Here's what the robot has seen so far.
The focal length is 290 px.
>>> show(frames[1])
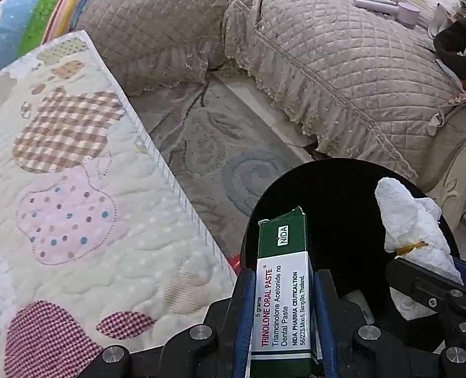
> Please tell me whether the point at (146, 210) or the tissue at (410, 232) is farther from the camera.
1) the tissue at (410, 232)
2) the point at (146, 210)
2
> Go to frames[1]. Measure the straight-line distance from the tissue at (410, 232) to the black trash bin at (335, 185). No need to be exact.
5 in
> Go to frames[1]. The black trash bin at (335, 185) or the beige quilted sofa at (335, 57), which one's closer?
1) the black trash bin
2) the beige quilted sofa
1
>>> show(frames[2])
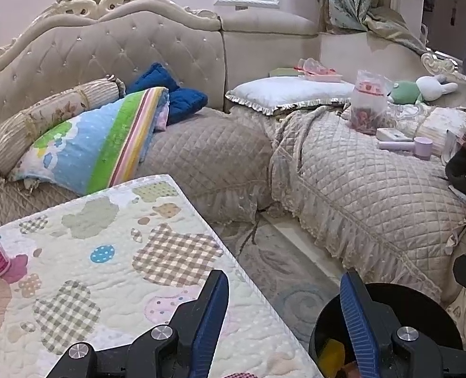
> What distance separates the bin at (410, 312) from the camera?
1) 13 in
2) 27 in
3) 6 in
1
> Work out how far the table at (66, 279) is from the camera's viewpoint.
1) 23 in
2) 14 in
2
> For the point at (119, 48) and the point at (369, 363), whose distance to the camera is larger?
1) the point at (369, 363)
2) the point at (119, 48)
2
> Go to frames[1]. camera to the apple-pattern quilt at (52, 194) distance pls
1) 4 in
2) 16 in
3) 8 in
3
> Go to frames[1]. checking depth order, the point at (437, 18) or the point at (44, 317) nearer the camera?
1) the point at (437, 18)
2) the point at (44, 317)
2
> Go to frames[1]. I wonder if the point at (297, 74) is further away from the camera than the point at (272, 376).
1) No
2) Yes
2
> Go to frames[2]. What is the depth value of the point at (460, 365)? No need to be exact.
2 in
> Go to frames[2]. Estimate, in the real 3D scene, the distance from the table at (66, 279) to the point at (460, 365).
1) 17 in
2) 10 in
1
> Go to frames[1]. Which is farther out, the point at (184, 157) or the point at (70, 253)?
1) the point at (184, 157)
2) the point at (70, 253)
1
